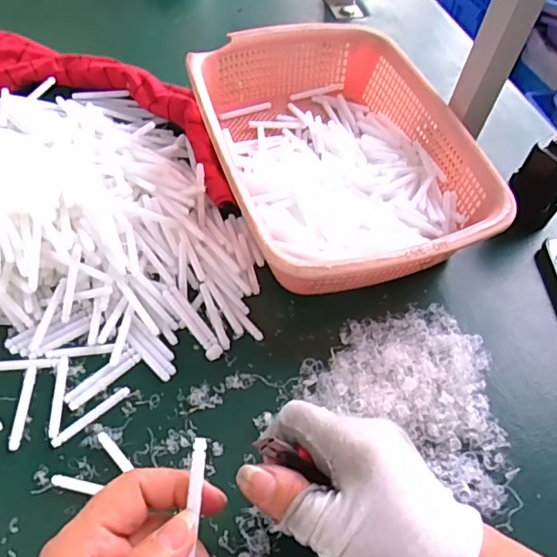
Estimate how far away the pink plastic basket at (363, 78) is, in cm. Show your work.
Endpoints: (277, 25), (403, 277)
Physical span ≈ 26.0 cm
Apparent span = √((403 - 277)² + (277 - 25)²) = 282 px
Focal length ≈ 530 px
Distance from the camera = focal length · physical span / apparent span = 530 · 26.0 / 282 = 48.9 cm
